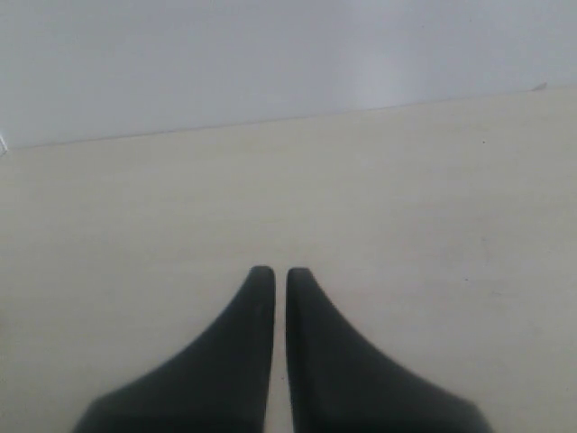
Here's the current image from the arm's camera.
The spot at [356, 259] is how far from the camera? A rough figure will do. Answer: Maybe 15 inches.
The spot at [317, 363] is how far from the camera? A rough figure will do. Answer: Maybe 3 inches.
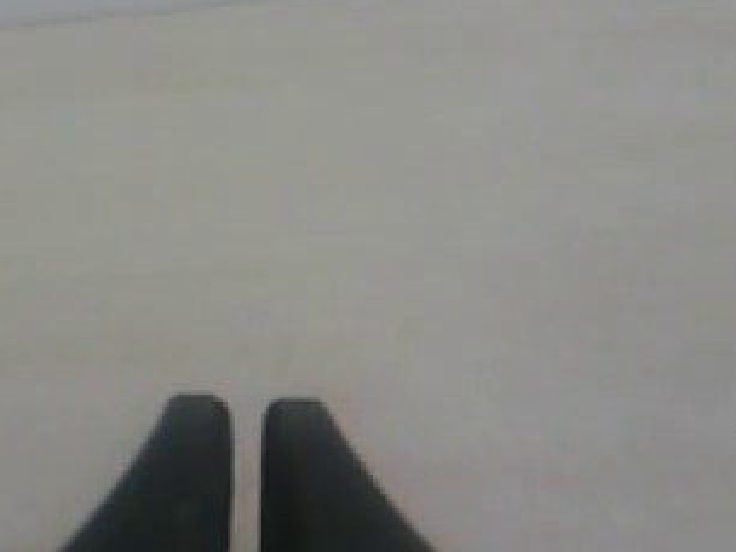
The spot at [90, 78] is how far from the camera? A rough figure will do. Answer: Maybe 22 inches.
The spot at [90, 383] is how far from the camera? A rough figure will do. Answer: Maybe 15 inches.
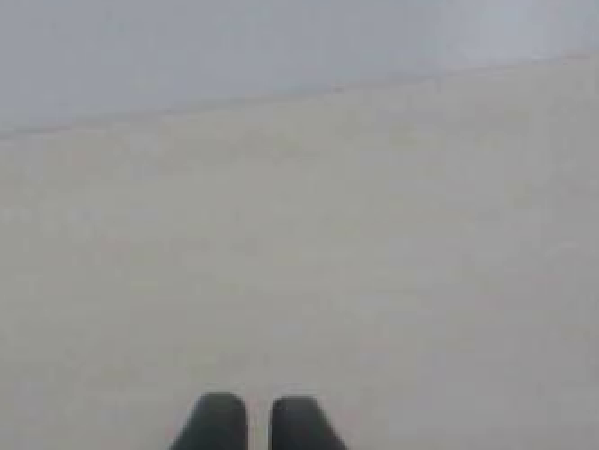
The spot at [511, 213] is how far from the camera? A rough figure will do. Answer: Maybe 18 inches.
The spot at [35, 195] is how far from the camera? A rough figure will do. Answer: Maybe 22 inches.
